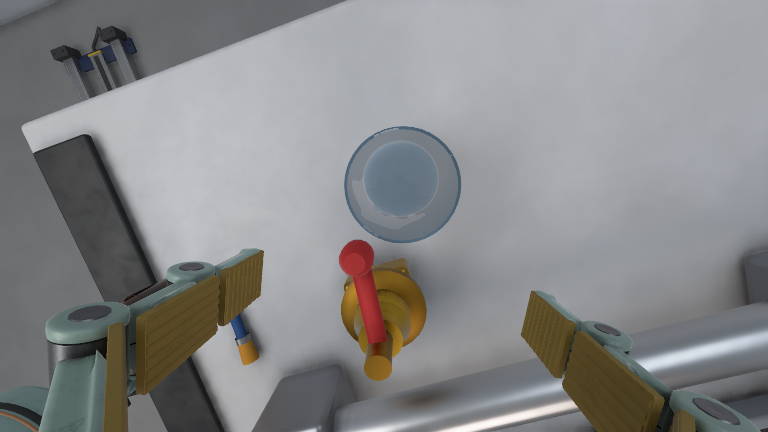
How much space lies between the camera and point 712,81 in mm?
388

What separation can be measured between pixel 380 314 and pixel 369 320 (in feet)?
0.041

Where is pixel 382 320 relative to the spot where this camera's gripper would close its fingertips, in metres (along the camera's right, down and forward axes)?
(-0.007, 0.053, 0.097)

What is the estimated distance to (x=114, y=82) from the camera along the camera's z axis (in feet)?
4.154

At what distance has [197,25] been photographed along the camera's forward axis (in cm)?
123.4

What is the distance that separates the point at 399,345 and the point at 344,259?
0.125 meters

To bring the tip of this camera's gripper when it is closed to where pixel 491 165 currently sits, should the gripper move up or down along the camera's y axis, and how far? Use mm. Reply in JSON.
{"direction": "up", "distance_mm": 122}

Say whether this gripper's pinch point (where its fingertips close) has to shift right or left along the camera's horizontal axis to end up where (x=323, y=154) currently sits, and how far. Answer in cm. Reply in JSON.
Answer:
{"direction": "left", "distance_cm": 9.3}

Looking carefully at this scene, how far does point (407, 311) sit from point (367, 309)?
0.252ft

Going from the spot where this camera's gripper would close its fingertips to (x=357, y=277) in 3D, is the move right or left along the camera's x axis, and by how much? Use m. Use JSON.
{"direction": "left", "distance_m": 0.031}

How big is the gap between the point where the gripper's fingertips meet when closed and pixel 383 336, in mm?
117

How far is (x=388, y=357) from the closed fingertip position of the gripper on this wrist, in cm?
11.1

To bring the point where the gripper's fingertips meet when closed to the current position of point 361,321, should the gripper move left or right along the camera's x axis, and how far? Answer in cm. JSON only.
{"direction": "left", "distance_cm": 3.2}

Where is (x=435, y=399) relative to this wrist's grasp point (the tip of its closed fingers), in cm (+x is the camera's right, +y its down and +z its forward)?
(5.9, 17.9, 17.4)

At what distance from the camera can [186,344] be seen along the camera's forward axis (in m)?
0.131

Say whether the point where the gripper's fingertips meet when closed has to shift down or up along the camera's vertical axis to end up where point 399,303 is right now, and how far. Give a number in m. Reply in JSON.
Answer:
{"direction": "down", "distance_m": 0.050}

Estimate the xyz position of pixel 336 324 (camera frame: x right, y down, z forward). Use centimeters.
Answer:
(-7.5, 17.1, 47.0)

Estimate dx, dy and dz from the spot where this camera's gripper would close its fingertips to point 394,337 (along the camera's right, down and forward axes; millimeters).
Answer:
(5, 78, 118)

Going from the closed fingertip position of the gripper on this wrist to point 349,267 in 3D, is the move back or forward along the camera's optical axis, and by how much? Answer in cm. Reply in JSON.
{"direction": "forward", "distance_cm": 6.5}

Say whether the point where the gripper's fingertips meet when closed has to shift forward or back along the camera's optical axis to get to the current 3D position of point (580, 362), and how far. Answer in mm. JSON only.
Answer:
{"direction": "back", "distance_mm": 59}
